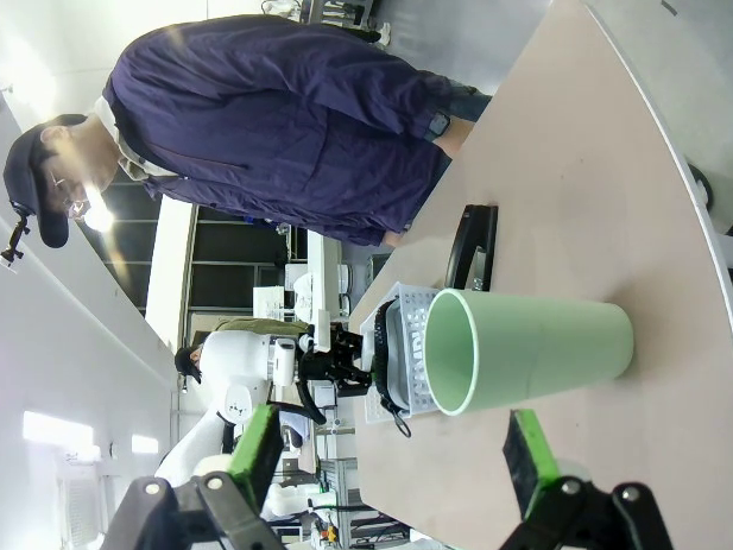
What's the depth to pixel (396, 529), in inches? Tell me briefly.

From where the picture was taken, pixel (396, 529) is about 92.2 inches away.

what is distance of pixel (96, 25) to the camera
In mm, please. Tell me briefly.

Measured from the camera, pixel (96, 25) is 2823 millimeters away.

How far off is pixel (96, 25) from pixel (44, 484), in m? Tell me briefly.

Pixel (44, 484) and pixel (96, 25) are 3.648 meters apart.

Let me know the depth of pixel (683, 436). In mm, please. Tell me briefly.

Seen from the camera, pixel (683, 436) lies at a depth of 235 millimeters.

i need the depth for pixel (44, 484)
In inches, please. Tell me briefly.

The estimated depth of pixel (44, 484) from the camera is 69.9 inches.

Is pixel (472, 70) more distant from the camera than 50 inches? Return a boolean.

True

